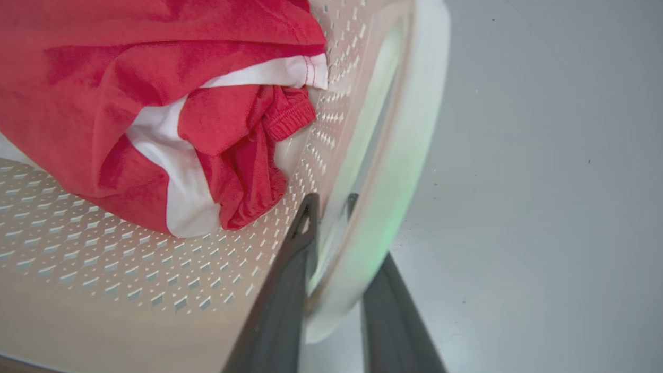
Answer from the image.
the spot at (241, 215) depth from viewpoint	185 mm
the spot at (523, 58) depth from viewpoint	225 mm
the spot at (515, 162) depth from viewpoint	234 mm
